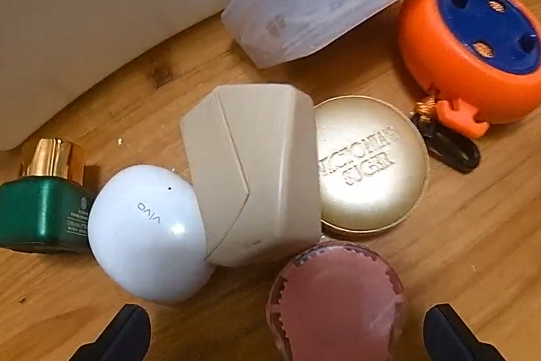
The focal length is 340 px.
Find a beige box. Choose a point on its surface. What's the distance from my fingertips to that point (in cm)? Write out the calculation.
Where the fingertips would meet: at (284, 300), depth ≈ 13.1 cm
Beige box: at (250, 139), depth ≈ 9.9 cm
Ahead = object depth - fingertip depth = 9.9 - 13.1 = -3.2 cm
Right of the fingertips ≈ -1.0 cm
Down from the fingertips ≈ -5.6 cm
Distance = √(ahead² + right² + down²) = √((-3.2)² + (-1.0)² + (-5.6)²) = 6.5 cm
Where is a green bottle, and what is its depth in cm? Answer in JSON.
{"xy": [44, 209], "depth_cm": 9.7}
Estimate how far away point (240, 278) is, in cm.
12.7
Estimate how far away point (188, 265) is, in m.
0.108
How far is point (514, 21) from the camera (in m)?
0.108
